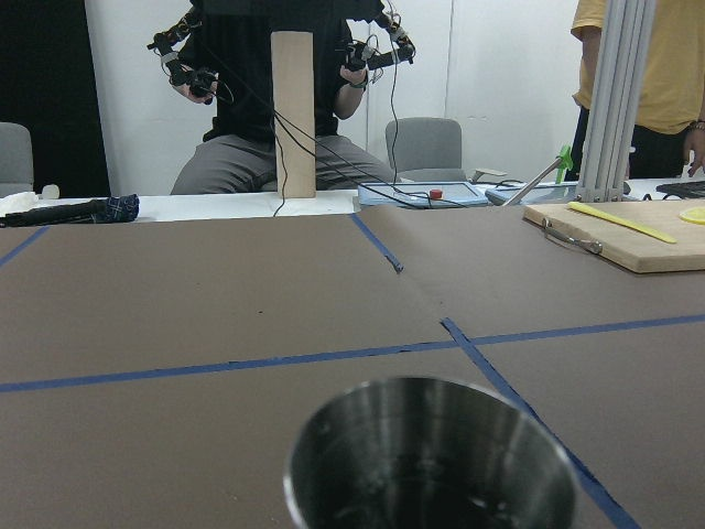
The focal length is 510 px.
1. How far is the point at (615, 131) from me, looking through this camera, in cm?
76.0 centimeters.
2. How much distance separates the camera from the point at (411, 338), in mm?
384 millimeters, roughly.
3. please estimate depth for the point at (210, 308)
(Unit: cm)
43.3 centimeters, roughly.
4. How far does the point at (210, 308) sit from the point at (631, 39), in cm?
The distance is about 68.7 centimeters.
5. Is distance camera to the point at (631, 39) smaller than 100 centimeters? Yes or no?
Yes
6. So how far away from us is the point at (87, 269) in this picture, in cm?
It's 52.1 centimeters away.
